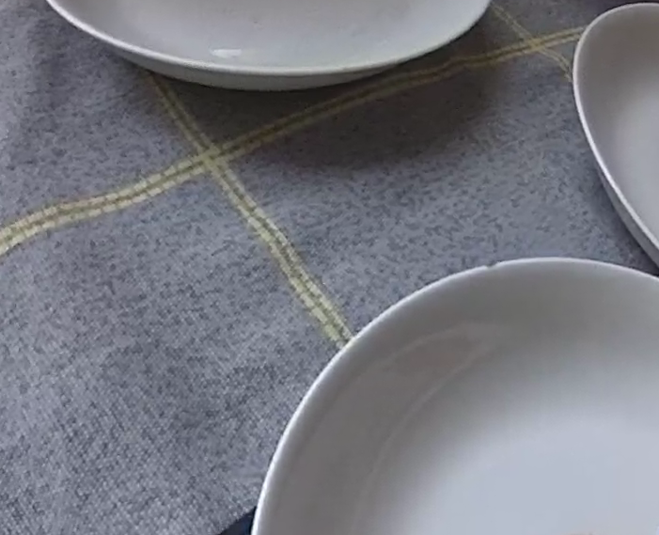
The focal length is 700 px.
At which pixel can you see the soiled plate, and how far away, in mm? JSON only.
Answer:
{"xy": [561, 474], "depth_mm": 167}

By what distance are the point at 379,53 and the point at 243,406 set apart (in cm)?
13.8

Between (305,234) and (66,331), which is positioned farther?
(305,234)

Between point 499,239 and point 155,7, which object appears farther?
point 155,7

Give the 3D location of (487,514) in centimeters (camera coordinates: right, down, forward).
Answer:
(3.7, 6.0, 15.9)

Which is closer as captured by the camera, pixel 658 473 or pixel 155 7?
pixel 658 473

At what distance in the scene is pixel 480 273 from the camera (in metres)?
0.16

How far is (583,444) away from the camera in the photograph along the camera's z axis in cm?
17.1

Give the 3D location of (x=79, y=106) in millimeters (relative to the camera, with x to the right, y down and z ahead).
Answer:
(-87, -56, 225)

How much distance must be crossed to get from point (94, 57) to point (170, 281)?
0.10m

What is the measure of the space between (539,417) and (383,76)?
144 mm

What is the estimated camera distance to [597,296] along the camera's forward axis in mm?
171

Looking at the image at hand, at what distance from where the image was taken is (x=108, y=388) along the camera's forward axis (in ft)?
0.56

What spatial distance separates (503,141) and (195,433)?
0.15 meters

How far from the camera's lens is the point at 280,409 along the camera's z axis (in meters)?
0.18

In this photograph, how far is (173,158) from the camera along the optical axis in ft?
0.72

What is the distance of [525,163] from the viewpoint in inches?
9.68

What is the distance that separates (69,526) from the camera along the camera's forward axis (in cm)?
15.3
